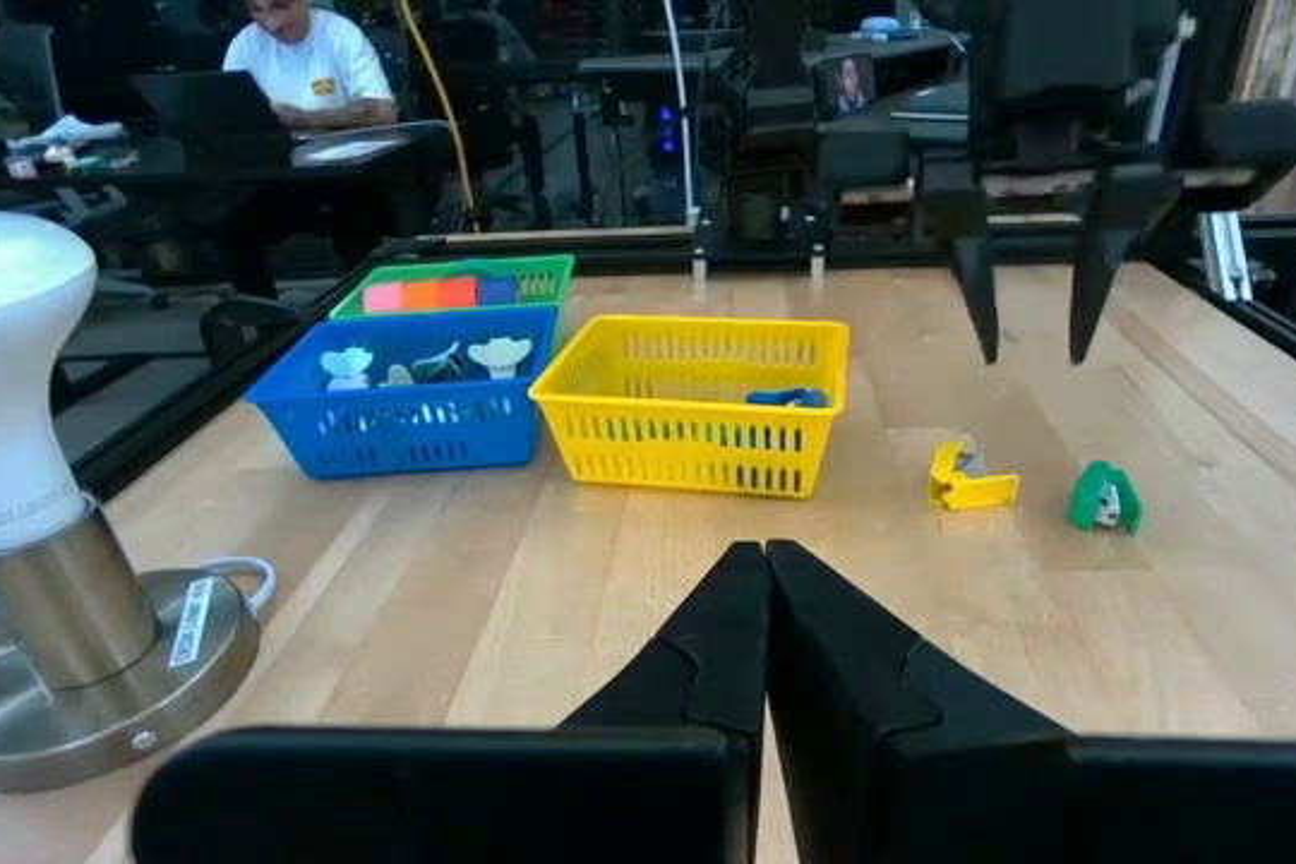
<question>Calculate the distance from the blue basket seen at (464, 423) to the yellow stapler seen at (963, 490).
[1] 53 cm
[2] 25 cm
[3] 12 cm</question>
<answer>2</answer>
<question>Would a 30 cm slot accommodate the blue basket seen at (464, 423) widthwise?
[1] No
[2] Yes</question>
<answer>2</answer>
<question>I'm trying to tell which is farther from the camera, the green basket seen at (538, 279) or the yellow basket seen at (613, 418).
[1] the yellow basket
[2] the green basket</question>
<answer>2</answer>
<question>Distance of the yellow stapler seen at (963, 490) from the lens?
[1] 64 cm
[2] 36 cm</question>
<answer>2</answer>
